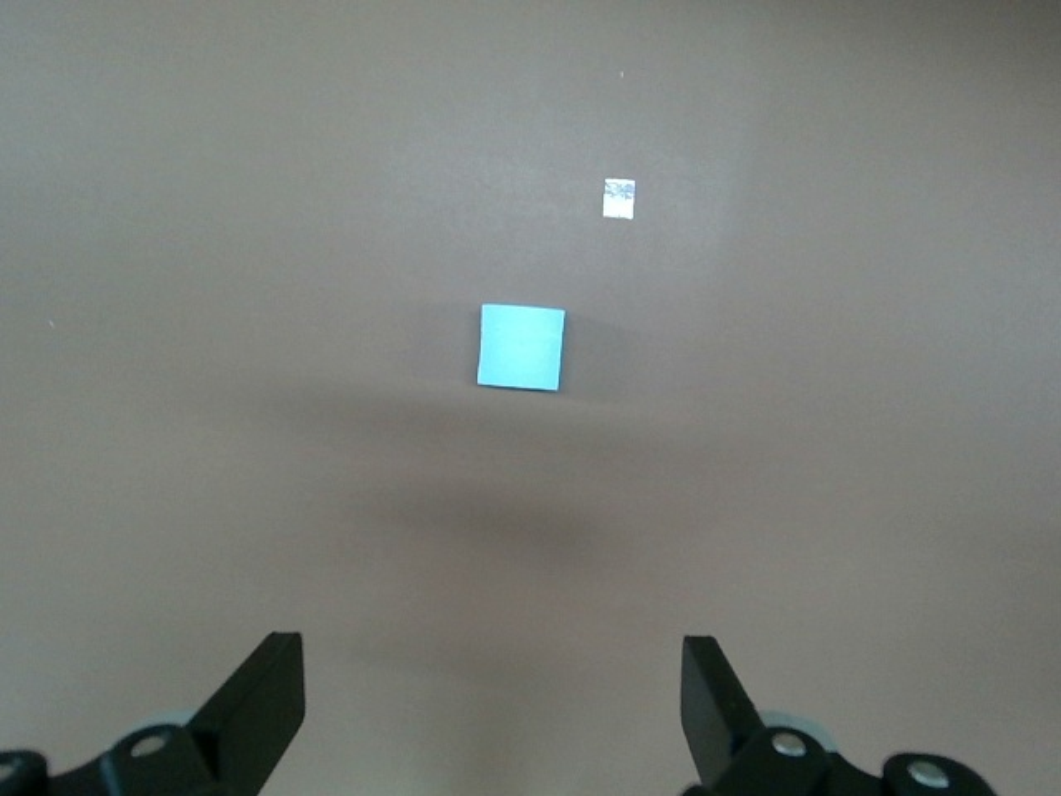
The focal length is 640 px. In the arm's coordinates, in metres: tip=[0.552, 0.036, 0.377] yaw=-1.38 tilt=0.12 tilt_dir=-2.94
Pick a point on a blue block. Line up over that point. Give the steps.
Blue block: pixel (521, 347)
Spot straight below the gripper: (522, 383)
Error right in the picture ≈ 0.001 m
Error up in the picture ≈ 0.036 m
Picture right, in the arm's axes = (cos(yaw), sin(yaw)) = (cos(-1.38), sin(-1.38)) = (0.190, -0.982)
Picture up, in the arm's axes = (-sin(yaw), cos(yaw)) = (0.982, 0.190)
Move = error right · picture right + error up · picture up = 0.001 · (0.190, -0.982) + 0.036 · (0.982, 0.190) = (0.036, 0.006) m
Goal = tip + move = (0.552, 0.036) + (0.036, 0.006) = (0.588, 0.042) m
Distance to move = √(0.036² + 0.006²) = 0.036 m
Already lined up (within 0.02 m)? 0.036 ≥ 0.02, so no
